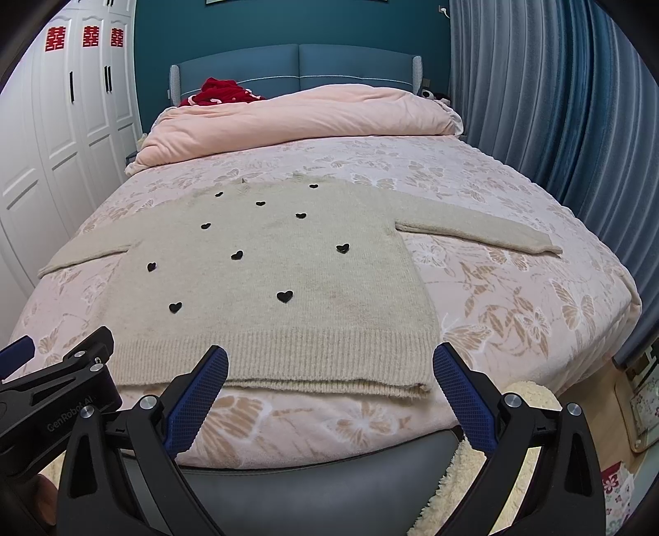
Prompt: Camera-to-spot at pixel column 395, row 199 range?
(A) 53.5 cm
(B) 34.3 cm
Response: A

Prompt: Need depth of the spot at pixel column 281, row 177 from the camera.
(A) 125.0 cm
(B) 241.0 cm
(C) 33.7 cm
(D) 64.9 cm
Response: D

Prompt: Figure out whether the spot at pixel column 278, row 359 or the spot at pixel column 238, row 95 is nearer the camera.
(A) the spot at pixel column 278, row 359
(B) the spot at pixel column 238, row 95
Response: A

Prompt: I want to know how far the spot at pixel column 281, row 177 is from the spot at pixel column 492, row 103.
(A) 107.0 cm
(B) 176.2 cm
Response: B

Prompt: How far does the camera sit from the spot at pixel column 492, row 103?
(A) 512.6 cm
(B) 125.8 cm
(C) 254.0 cm
(D) 1034.6 cm
Response: B

Prompt: how far apart the spot at pixel column 111, row 294 and the spot at pixel column 395, row 199
(A) 33.5 cm
(B) 58.7 cm
Response: B

Prompt: I'm trying to figure out if the spot at pixel column 430, row 75 or the spot at pixel column 111, row 294 is closer to the camera. Which?
(A) the spot at pixel column 111, row 294
(B) the spot at pixel column 430, row 75
Response: A

